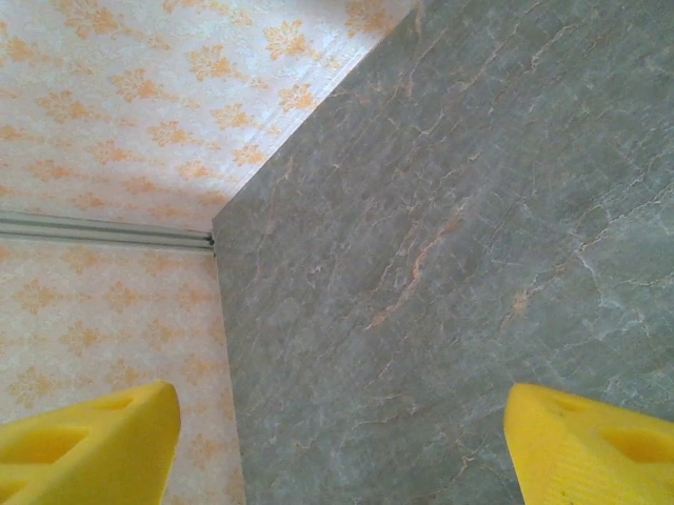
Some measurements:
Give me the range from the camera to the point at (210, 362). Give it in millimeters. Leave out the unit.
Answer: 795
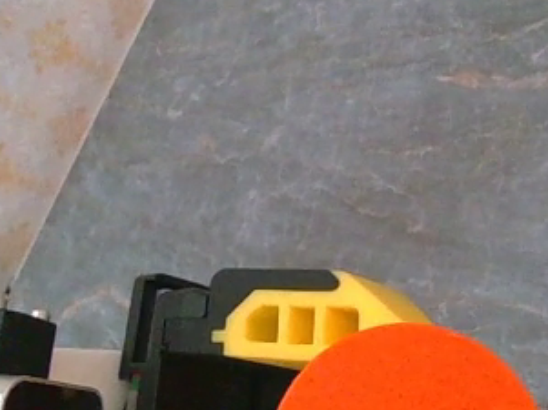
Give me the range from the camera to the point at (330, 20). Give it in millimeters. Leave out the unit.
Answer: 551
